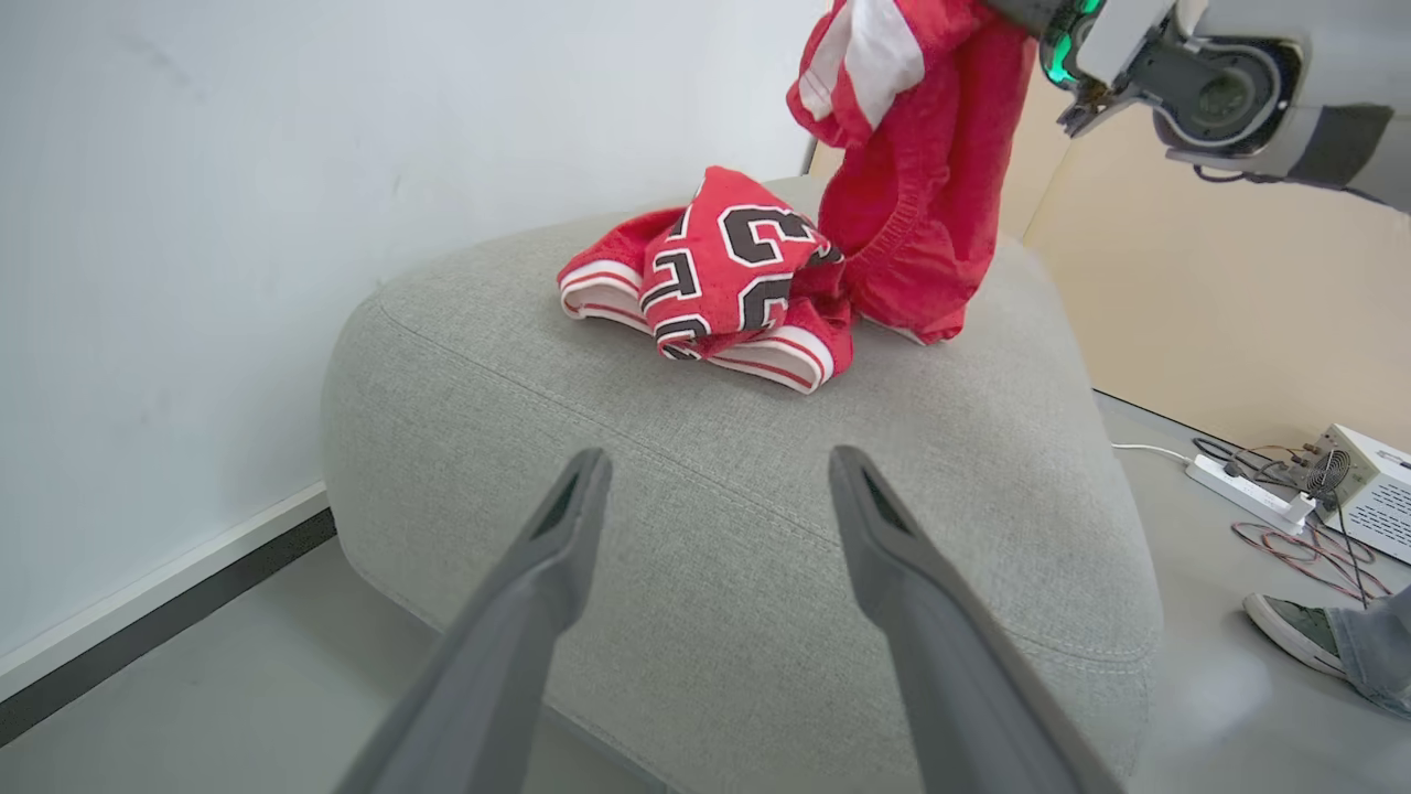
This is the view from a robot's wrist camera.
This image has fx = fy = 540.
Compared with the clothing, is the power strip on the right or the left in the picture? Format: JSON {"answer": "right"}
Thinking about the power strip, would the clothing need to go farther away from the camera or closer to the camera to end up in the same spot? Format: JSON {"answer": "farther"}
For moving the power strip to the clothing, state the direction in the image: up or down. Format: JSON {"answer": "up"}
